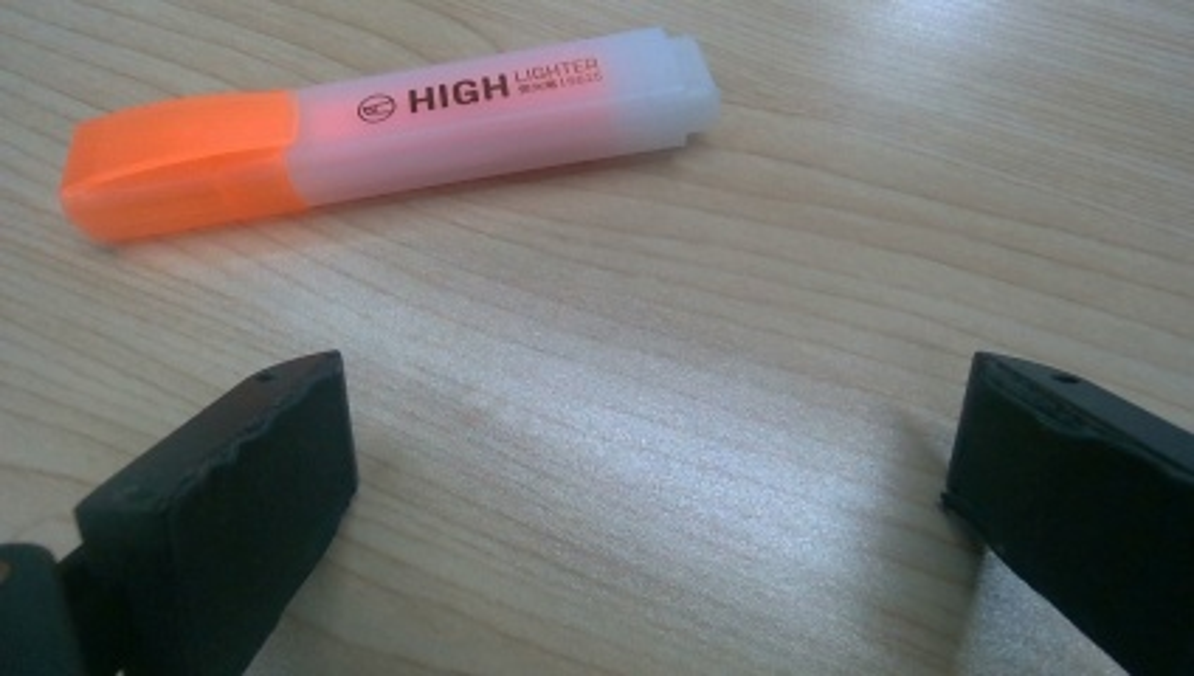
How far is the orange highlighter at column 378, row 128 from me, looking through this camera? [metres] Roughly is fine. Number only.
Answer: 0.11
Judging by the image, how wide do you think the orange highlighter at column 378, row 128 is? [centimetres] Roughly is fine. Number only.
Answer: 2
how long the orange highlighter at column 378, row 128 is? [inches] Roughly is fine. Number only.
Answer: 5
